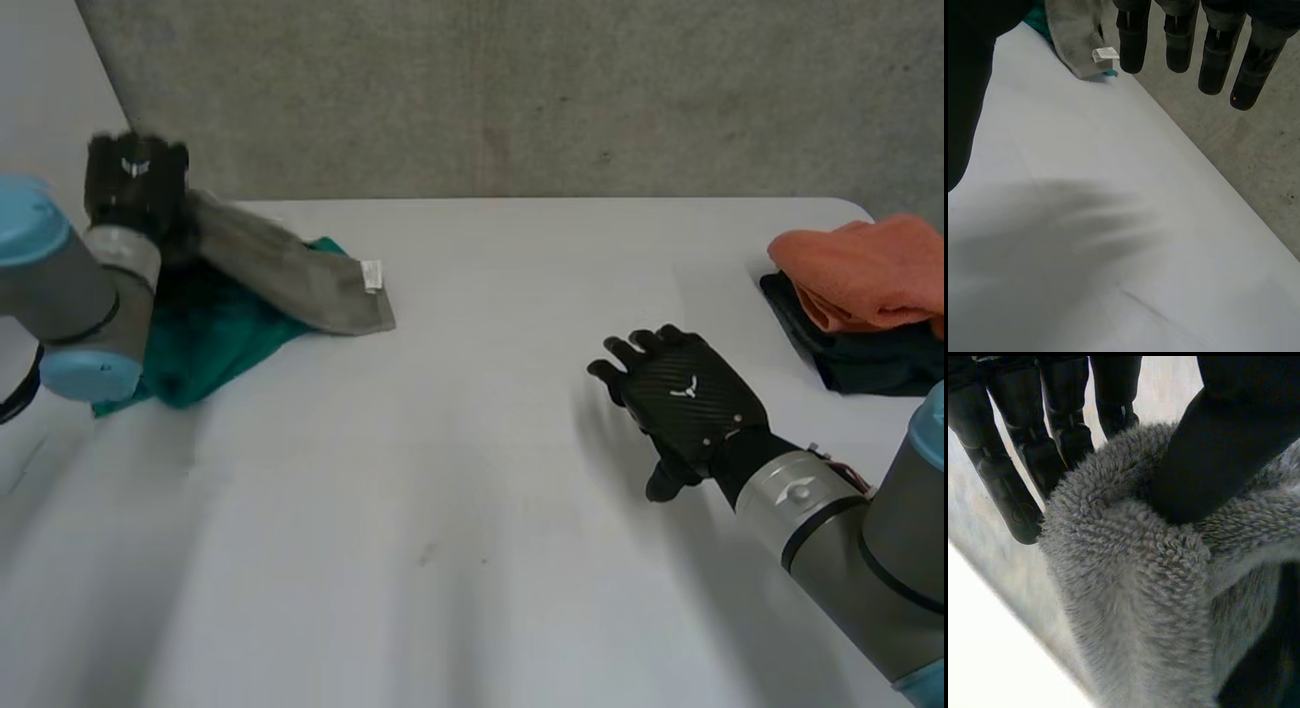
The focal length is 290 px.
(1) Can you tell how far the surface at (995, 574) is from the camera?
A. 16.4 centimeters
B. 28.4 centimeters
C. 49.1 centimeters
D. 9.5 centimeters
Solution: C. 49.1 centimeters
(2) Measure how far the surface at (962, 654) and the surface at (1055, 608) are from each other.
A. 10.3 centimeters
B. 25.1 centimeters
C. 16.1 centimeters
Solution: C. 16.1 centimeters
(3) For this image, determine the depth of the surface at (962, 654).
A. 67.4 centimeters
B. 38.0 centimeters
Solution: B. 38.0 centimeters
(4) how far between the surface at (1023, 626) and the surface at (993, 613)
A. 9.6 centimeters
B. 6.7 centimeters
Solution: B. 6.7 centimeters
(5) Say whether the surface at (993, 613) is located less than 20 centimeters from the camera that shot this.
A. No
B. Yes
Solution: A. No
(6) 20 centimeters: is the surface at (1142, 407) farther than that from the camera?
A. No
B. Yes
Solution: B. Yes
(7) Report the depth value at the surface at (1055, 608).
A. 26.4 centimeters
B. 14.0 centimeters
C. 49.9 centimeters
Solution: C. 49.9 centimeters
